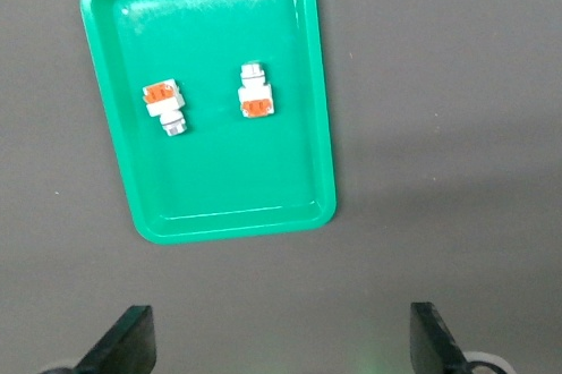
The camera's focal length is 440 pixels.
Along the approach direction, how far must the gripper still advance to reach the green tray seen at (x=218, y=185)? 418 mm
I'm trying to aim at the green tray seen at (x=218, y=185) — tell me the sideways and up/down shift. 114 mm left; 1 mm up
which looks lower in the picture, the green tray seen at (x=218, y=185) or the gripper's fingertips the gripper's fingertips
